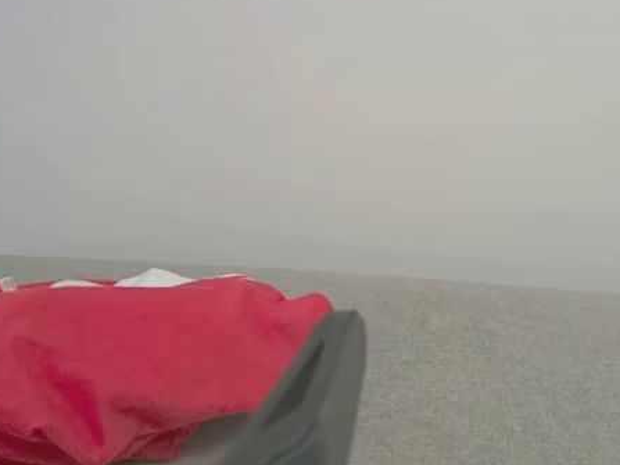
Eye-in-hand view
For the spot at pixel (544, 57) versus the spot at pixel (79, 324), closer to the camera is the spot at pixel (79, 324).
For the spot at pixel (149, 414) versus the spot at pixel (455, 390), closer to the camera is the spot at pixel (149, 414).
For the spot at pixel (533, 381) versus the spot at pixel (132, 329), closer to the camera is the spot at pixel (132, 329).
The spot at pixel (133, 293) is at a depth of 28.2 cm.
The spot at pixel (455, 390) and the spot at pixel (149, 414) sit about 13.2 cm from each other.
